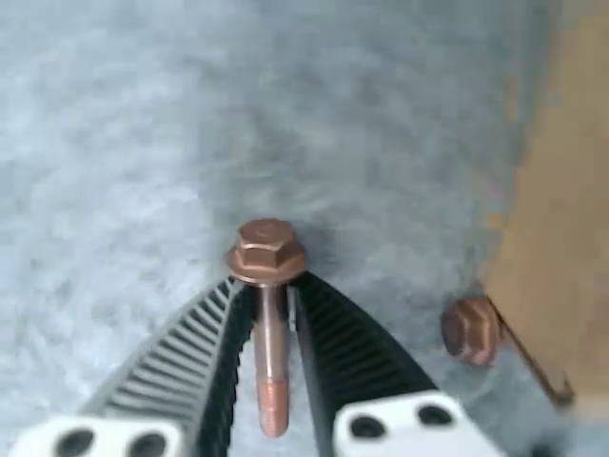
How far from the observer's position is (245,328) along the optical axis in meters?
0.11

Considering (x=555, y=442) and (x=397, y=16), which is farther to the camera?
(x=555, y=442)

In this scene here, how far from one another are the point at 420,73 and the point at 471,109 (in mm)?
15

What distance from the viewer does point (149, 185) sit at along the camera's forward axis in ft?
0.36

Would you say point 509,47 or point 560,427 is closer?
point 509,47

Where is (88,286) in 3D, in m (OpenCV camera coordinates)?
(-0.060, 0.017, 0.120)

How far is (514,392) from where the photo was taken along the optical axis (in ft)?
0.43

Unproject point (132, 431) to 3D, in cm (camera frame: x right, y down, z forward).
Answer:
(-2.9, 3.4, 7.3)

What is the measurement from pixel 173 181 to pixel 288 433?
88 millimetres

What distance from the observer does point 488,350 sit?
11.2cm

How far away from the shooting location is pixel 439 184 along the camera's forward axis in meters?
0.11

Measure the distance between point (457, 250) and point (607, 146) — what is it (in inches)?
1.59

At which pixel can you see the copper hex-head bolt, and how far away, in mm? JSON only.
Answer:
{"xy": [267, 252], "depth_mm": 103}

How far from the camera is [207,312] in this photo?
102 mm

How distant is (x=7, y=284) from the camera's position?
0.12m

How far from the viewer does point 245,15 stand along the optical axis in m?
0.10

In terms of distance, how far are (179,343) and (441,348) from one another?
2.92 inches
